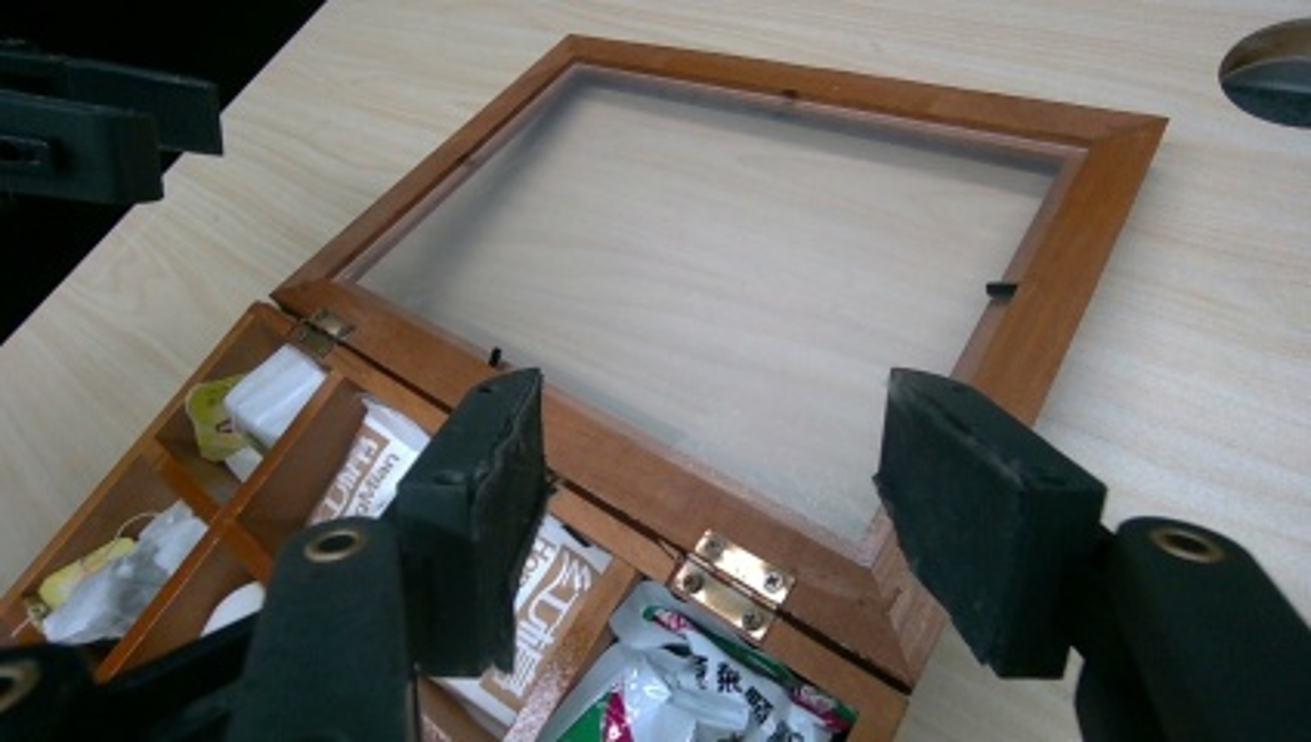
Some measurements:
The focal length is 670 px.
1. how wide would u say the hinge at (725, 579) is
I'd estimate 0.015 meters.
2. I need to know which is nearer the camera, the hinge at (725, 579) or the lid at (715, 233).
That's the hinge.
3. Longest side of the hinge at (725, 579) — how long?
Roughly 0.024 meters.
